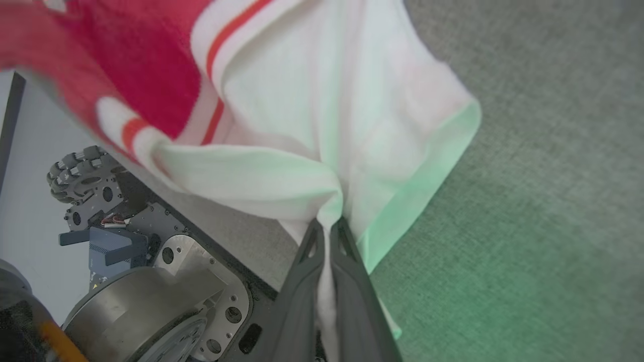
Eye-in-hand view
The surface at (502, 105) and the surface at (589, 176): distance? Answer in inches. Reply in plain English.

The direct distance between the surface at (502, 105) and the surface at (589, 176) works out to 1.2 inches.

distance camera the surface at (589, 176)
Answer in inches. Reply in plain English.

Measured from the camera, the surface at (589, 176) is 2.6 inches away.

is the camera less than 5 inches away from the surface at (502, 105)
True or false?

True.

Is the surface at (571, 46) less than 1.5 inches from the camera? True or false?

False.

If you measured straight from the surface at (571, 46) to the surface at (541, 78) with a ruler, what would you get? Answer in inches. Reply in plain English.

From the surface at (571, 46) to the surface at (541, 78) it is 0.4 inches.

